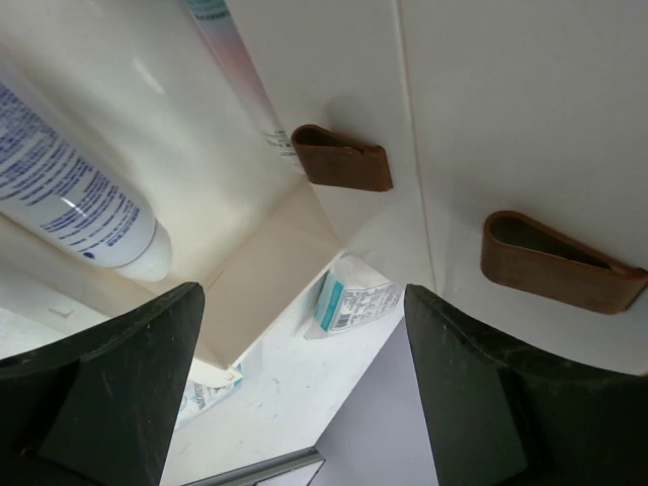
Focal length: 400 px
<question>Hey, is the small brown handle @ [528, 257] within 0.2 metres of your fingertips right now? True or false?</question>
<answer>True.</answer>
